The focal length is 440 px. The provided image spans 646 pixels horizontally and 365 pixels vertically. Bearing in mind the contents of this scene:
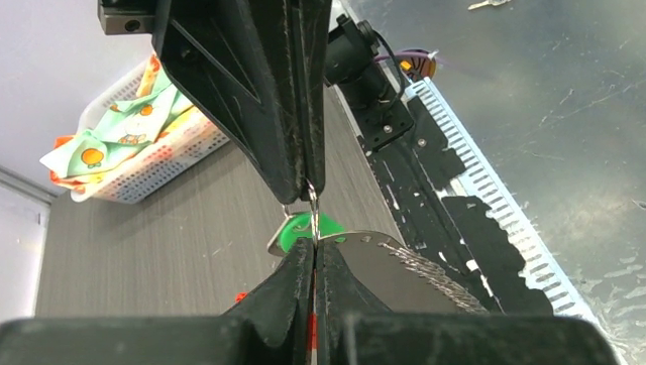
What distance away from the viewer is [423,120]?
23.05 inches

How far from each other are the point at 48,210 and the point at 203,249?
541 mm

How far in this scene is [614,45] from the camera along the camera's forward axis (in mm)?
505

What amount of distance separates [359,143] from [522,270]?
0.917 ft

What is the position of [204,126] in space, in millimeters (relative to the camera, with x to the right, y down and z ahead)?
(-193, -91, 711)

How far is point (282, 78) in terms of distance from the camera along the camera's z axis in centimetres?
14.4

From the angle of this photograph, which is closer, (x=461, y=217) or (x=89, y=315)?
(x=461, y=217)

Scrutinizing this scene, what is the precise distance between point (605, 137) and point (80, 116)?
0.915 meters

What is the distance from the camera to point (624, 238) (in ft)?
1.330

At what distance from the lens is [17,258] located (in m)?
0.885

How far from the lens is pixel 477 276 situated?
455mm

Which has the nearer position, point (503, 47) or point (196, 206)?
point (503, 47)

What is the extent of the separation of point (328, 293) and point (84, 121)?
91.9cm

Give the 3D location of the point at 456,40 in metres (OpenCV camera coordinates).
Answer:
(0.190, -0.201, 0.627)

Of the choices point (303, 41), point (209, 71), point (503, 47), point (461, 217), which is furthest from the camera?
point (503, 47)

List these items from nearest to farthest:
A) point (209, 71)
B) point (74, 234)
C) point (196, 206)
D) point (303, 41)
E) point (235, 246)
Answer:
point (303, 41), point (209, 71), point (235, 246), point (196, 206), point (74, 234)

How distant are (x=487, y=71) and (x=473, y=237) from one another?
234 millimetres

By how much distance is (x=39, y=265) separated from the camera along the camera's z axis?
89.1 cm

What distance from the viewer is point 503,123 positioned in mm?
526

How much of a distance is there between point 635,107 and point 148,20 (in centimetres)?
49.1

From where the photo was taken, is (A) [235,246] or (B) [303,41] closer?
(B) [303,41]

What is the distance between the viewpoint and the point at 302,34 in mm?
143

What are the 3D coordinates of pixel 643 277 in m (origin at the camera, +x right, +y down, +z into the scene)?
(0.285, 0.085, 0.384)
